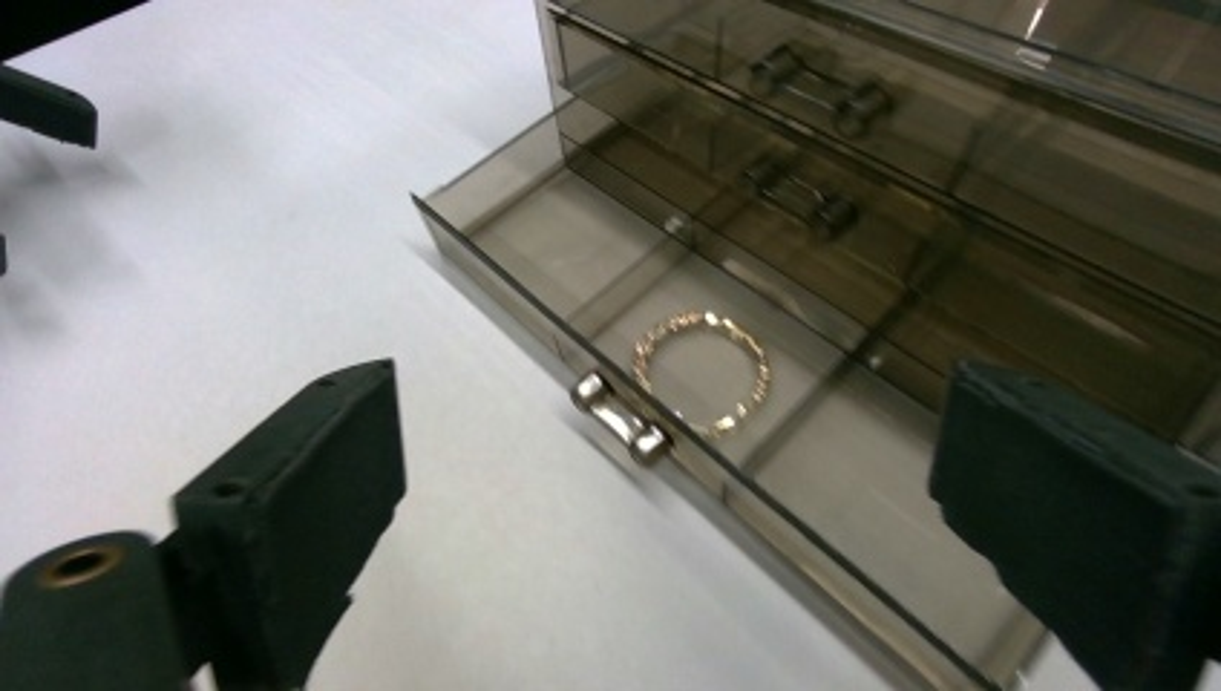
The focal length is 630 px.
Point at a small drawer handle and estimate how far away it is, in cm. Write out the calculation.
Pixel: (594, 398)
Opposite edges: (580, 384), (662, 457)
Span in pixels = √((662 − 580)² + (457 − 384)²) = 110 px
Actual span ≈ 3.2 cm
Depth = focal length × actual span ÷ span in pixels = 630 × 3.2 ÷ 110 = 18.3 cm
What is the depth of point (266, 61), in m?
0.35
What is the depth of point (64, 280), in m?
0.26
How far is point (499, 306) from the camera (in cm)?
23.3
